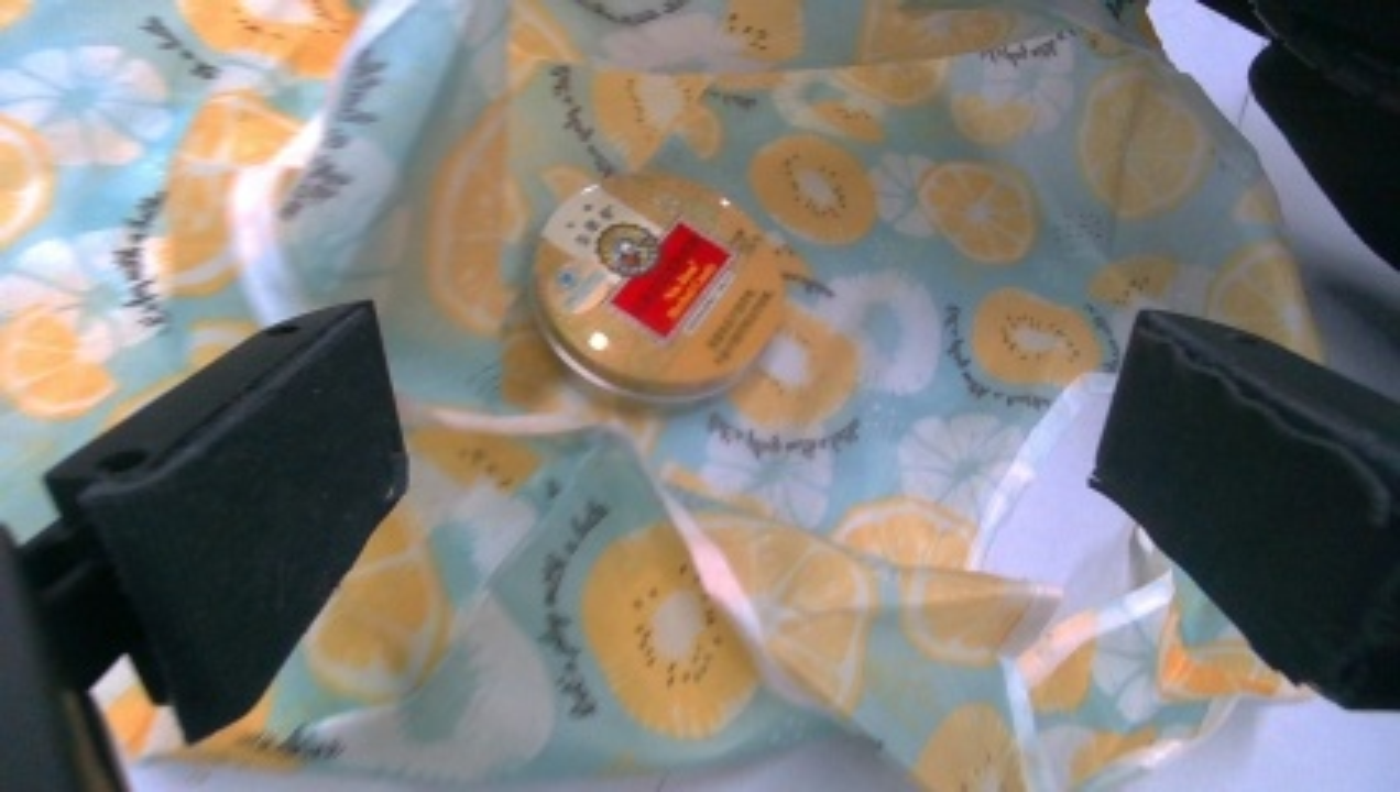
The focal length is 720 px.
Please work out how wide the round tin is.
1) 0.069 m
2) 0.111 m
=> 1) 0.069 m
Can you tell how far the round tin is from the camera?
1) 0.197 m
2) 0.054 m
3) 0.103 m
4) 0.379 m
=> 1) 0.197 m
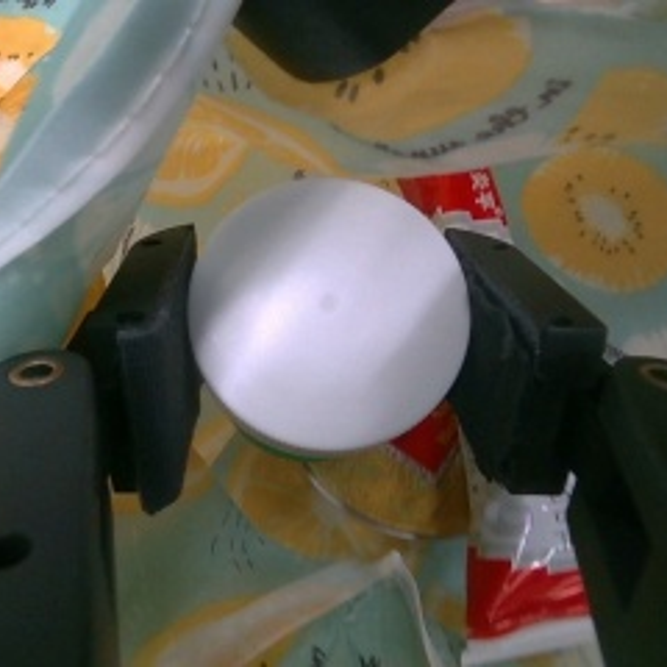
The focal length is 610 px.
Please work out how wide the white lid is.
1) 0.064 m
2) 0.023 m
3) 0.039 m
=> 3) 0.039 m
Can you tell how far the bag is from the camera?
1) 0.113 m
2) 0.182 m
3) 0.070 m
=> 2) 0.182 m
